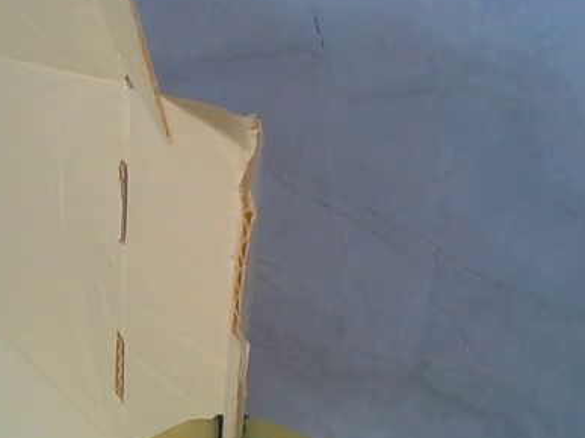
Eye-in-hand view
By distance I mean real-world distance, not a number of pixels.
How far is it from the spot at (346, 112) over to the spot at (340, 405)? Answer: Around 115 millimetres
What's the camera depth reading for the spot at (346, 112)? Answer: Around 244 millimetres
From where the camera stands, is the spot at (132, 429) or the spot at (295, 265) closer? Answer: The spot at (132, 429)
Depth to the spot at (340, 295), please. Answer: Around 213 millimetres
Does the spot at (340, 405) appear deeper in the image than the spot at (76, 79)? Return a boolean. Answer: True
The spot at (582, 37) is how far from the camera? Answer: Around 233 millimetres
